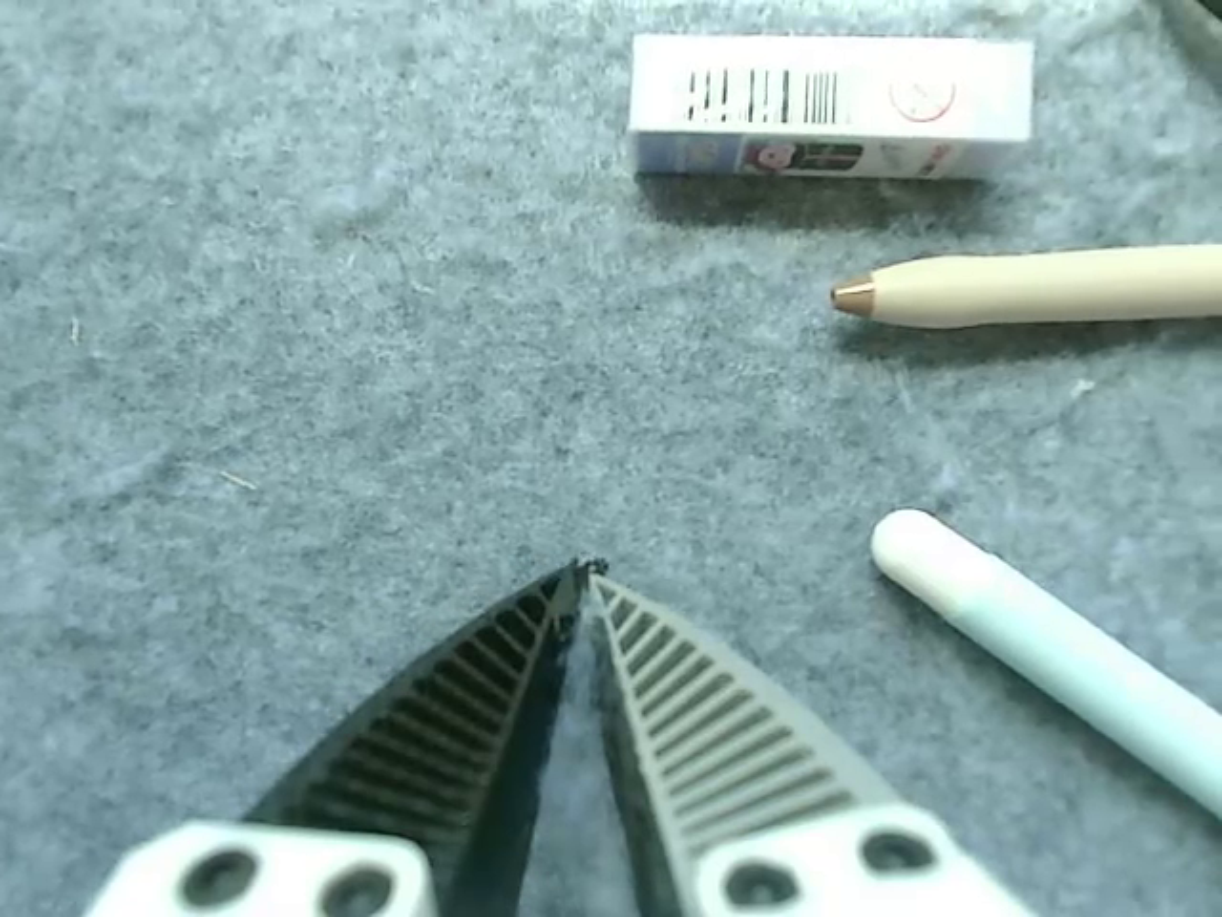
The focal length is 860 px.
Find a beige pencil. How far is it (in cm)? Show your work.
Pixel: (1041, 287)
Edges: (1025, 254), (1028, 323)
Apparent span = sqrt((1028 - 1025)**2 + (323 - 254)**2) = 69 px
Real span ~ 1.0 cm
Depth = focal length * real span / apparent span = 860 * 1.0 / 69 = 12.5 cm
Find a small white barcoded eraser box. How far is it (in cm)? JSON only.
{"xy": [831, 106], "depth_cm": 12.7}
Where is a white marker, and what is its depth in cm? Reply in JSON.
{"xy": [1051, 640], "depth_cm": 12.4}
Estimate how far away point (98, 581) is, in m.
0.144
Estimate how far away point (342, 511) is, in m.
0.142
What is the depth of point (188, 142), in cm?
15.1
